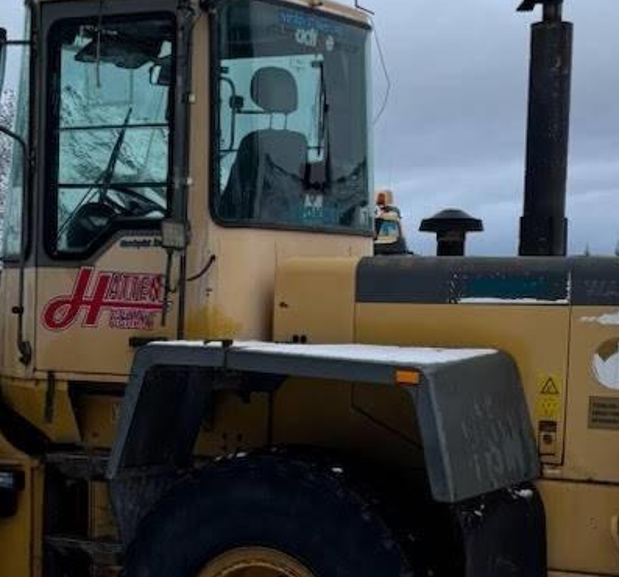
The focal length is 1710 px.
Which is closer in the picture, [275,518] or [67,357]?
[275,518]

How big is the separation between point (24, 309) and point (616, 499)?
2.46 meters

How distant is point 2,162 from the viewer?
29.2 m

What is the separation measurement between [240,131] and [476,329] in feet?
3.78

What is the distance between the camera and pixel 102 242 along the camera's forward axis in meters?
6.48

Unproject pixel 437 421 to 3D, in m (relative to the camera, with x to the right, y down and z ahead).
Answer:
(0.40, 0.41, 5.29)

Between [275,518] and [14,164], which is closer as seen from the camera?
[275,518]

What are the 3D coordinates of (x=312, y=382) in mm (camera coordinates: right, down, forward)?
(11, 342, 6195)

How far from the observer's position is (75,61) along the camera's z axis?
6.59 metres

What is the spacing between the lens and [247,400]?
631 centimetres

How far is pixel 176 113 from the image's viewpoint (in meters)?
6.24

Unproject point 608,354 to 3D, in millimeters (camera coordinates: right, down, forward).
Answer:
(997, 221, 5726)

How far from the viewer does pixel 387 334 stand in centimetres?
609

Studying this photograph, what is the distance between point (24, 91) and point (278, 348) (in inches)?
67.9

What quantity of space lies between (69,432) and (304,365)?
1.54 meters

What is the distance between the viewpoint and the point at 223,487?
566 centimetres

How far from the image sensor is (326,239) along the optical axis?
6560 millimetres

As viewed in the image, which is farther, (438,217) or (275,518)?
(438,217)

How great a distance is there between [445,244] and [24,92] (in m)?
1.75

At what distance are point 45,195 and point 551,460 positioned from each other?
7.30ft

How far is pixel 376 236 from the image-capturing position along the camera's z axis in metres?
7.11
